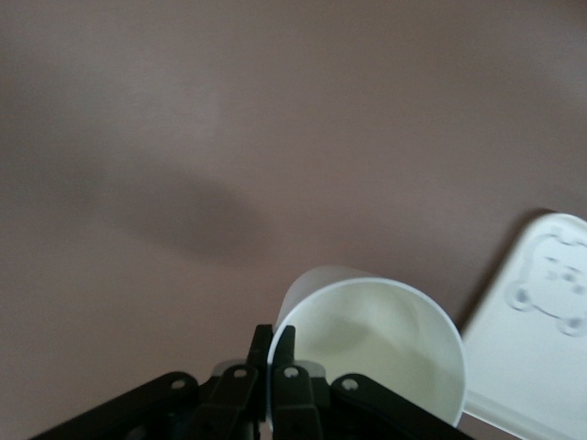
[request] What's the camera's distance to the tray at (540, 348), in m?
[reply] 0.357 m
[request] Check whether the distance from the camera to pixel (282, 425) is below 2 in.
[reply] no
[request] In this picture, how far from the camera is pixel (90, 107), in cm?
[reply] 32.5 cm
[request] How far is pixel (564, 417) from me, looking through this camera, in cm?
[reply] 36.8 cm
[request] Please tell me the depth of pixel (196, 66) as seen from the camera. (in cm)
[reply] 32.1 cm
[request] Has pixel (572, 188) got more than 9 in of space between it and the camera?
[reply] yes
